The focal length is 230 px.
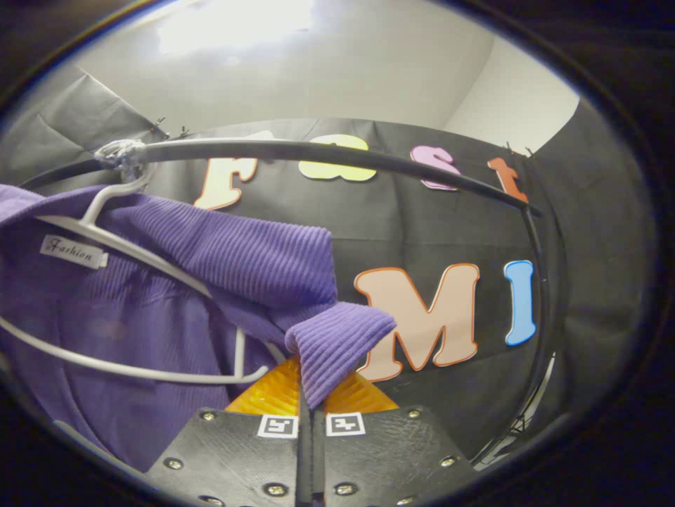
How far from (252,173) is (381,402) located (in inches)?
27.25

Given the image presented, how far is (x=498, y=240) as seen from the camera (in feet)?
1.896

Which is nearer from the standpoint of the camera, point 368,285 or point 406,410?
point 406,410

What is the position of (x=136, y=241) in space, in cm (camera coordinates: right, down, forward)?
(-15.0, -1.1, 11.8)

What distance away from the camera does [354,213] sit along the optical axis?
1.868 ft

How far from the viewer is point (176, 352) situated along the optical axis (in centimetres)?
11.7

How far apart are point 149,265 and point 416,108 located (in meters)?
2.306

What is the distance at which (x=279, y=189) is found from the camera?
59.4 cm

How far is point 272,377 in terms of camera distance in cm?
10.1

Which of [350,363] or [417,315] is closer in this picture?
[350,363]

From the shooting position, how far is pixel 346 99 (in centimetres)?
153.9

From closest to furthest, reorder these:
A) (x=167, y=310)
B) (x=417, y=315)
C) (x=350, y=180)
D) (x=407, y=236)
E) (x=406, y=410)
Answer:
(x=406, y=410) → (x=167, y=310) → (x=417, y=315) → (x=407, y=236) → (x=350, y=180)

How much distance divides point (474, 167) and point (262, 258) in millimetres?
922

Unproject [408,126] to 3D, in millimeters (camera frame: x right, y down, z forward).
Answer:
(323, -618, 795)

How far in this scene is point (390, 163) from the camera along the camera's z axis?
0.175m

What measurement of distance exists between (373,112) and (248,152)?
214.8 centimetres

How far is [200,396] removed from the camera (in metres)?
0.110

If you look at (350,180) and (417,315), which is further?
(350,180)

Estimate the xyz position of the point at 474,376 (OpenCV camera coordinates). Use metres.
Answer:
(0.378, 0.357, 0.426)

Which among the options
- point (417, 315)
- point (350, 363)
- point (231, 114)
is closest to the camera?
point (350, 363)

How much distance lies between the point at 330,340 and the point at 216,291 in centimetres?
8.8

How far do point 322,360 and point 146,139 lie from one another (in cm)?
101.6

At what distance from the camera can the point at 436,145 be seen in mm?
751
